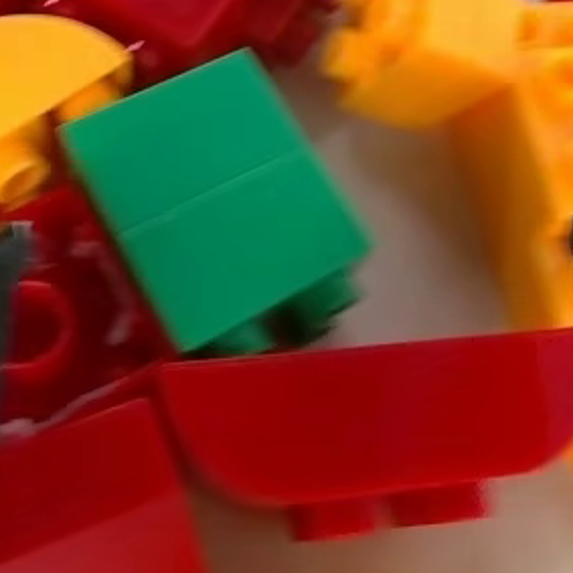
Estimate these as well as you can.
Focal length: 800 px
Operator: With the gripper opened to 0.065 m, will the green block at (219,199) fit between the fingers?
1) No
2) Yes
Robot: 2
